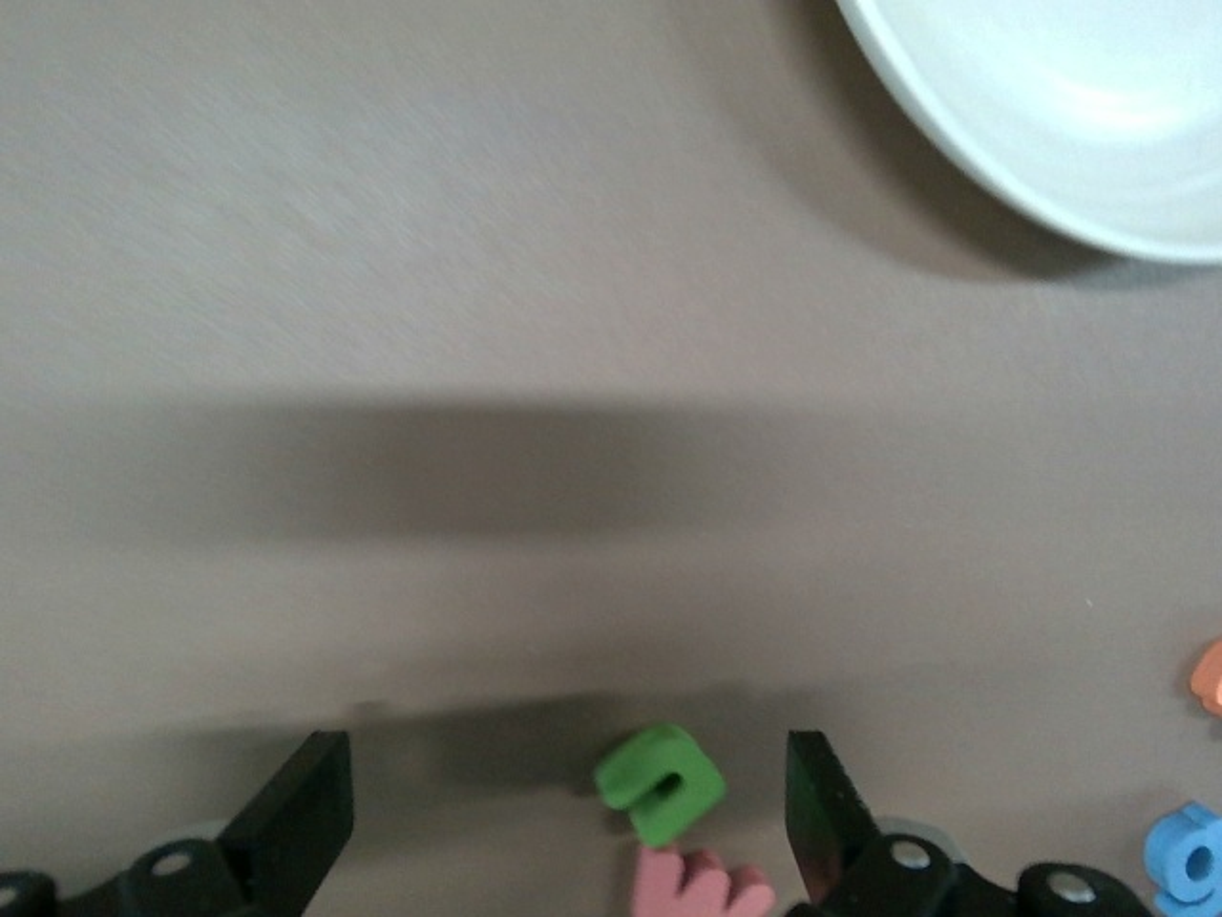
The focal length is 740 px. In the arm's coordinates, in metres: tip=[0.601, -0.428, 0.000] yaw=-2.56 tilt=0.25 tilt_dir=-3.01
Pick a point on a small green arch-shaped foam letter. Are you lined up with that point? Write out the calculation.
Small green arch-shaped foam letter: at (659, 780)
Going straight down, the gripper lands at: (564, 728)
Gap right in the picture ≈ 0.022 m
Gap up in the picture ≈ -0.016 m
Picture right, in the arm's axes = (cos(yaw), sin(yaw)) = (cos(-2.56), sin(-2.56)) = (-0.836, -0.549)
Picture up, in the arm's axes = (-sin(yaw), cos(yaw)) = (0.549, -0.836)
Move = gap right × picture right + gap up × picture up = 0.022 × (-0.836, -0.549) + (-0.016) × (0.549, -0.836) = (-0.027, 0.001) m
New position = tip + move = (0.601, -0.428) + (-0.027, 0.001) = (0.574, -0.427) m
Distance to move = √((-0.027)² + 0.001²) = 0.027 m
Lined up (within 0.02 m)? 0.027 ≥ 0.02, so no
